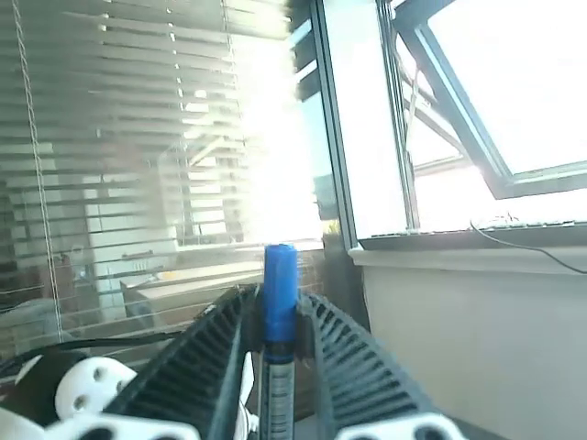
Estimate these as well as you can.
nearer of the surface at (41, 56) and the marker at (279, 292) - the marker at (279, 292)
the surface at (466, 321) distance from viewpoint - 56.5 cm
depth to the surface at (474, 81) - 83.2 cm
estimated depth of the surface at (488, 127) - 86.8 cm
